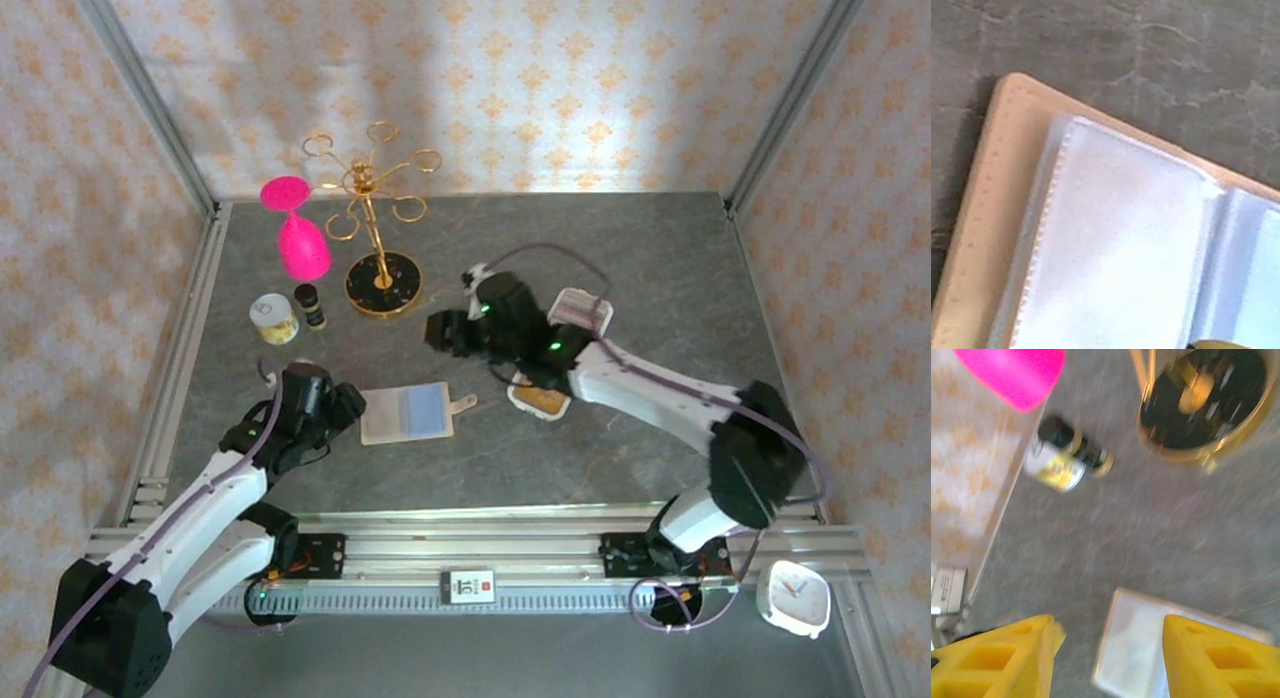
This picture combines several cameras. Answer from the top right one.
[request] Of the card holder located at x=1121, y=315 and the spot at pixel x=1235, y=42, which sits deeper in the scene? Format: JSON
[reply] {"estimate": "spot at pixel x=1235, y=42"}
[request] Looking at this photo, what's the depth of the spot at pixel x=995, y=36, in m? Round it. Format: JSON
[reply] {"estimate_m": 0.16}
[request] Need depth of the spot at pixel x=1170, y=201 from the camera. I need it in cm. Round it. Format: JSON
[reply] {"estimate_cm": 18}
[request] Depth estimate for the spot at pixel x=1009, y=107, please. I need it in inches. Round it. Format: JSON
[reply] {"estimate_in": 6}
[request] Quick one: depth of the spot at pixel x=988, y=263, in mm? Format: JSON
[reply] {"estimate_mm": 161}
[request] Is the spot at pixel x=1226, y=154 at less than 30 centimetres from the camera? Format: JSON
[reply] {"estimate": true}
